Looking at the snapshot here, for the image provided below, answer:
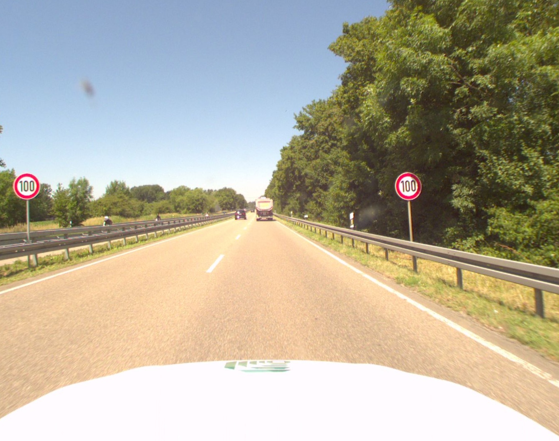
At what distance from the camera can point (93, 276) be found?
9.42 m

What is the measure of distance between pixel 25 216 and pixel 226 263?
8007 cm

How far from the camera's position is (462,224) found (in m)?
12.4

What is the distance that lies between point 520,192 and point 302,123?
39396 mm

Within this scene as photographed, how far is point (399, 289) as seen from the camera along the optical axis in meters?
7.81

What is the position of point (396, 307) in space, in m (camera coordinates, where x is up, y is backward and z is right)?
(-1.30, -6.43, 1.76)

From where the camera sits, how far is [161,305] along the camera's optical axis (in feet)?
21.3

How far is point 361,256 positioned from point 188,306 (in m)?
7.24

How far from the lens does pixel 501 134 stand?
34.0 feet

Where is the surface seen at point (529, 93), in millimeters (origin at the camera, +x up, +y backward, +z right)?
(2847, -9479, 5568)

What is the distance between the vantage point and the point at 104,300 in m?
6.79

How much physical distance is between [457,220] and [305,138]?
35.9m

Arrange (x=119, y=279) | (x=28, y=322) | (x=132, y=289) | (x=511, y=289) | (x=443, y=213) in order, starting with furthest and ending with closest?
(x=443, y=213)
(x=119, y=279)
(x=132, y=289)
(x=511, y=289)
(x=28, y=322)

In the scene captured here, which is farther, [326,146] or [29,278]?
[326,146]

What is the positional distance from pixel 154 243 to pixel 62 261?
6569 millimetres

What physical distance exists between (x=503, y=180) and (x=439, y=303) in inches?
177

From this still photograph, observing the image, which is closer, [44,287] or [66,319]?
[66,319]

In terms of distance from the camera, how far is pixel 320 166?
3710cm

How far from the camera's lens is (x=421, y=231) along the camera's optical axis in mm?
15820

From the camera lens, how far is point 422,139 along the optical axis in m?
13.0

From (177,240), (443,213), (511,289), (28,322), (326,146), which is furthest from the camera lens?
(326,146)

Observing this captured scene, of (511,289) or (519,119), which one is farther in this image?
(519,119)

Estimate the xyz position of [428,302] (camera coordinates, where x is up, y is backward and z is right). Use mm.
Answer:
(-1292, -6706, 2333)
